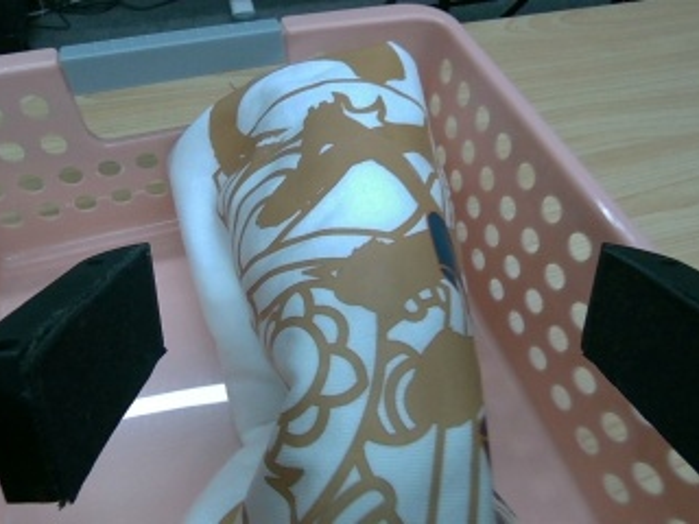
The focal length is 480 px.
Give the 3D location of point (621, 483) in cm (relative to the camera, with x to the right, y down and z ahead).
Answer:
(8.2, 6.7, 14.5)

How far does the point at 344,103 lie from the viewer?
0.472ft

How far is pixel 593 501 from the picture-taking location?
0.16 metres

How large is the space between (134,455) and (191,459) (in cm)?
2.0

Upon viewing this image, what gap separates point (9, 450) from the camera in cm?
6.1

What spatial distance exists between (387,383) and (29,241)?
0.602 ft

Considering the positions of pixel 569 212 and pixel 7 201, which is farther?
pixel 7 201

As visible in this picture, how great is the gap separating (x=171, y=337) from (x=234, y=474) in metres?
0.07

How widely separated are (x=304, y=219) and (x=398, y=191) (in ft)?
0.09

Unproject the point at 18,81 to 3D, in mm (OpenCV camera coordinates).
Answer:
(-112, -61, 155)

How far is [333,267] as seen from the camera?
0.363 ft

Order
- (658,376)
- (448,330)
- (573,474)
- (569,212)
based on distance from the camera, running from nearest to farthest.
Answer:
(658,376)
(448,330)
(569,212)
(573,474)

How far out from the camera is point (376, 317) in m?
0.10

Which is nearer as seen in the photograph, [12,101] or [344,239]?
[344,239]

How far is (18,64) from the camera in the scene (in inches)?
6.05

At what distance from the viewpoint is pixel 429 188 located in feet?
0.45

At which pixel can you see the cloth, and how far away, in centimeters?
(374, 370), 9.7 centimeters

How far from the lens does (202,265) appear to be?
17.3cm
